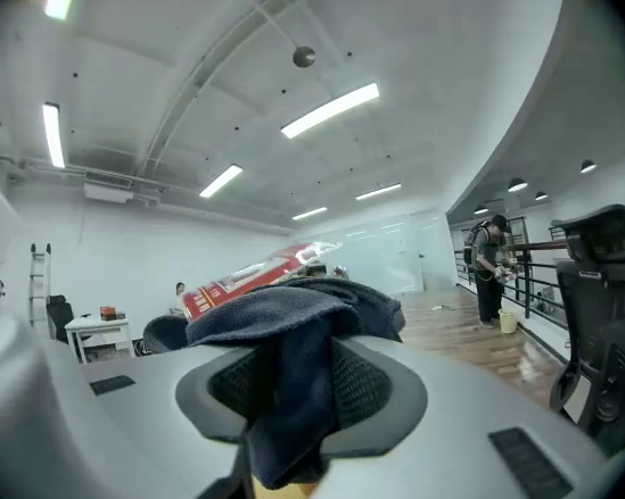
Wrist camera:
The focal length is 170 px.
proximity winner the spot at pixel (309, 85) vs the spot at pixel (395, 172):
spot at pixel (309, 85)
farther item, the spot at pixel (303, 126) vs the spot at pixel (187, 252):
spot at pixel (187, 252)
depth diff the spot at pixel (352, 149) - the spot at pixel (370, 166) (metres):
-0.84
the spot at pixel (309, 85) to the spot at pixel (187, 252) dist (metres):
4.24
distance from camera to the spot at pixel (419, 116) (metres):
2.65
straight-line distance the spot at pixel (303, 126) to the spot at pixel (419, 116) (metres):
2.70
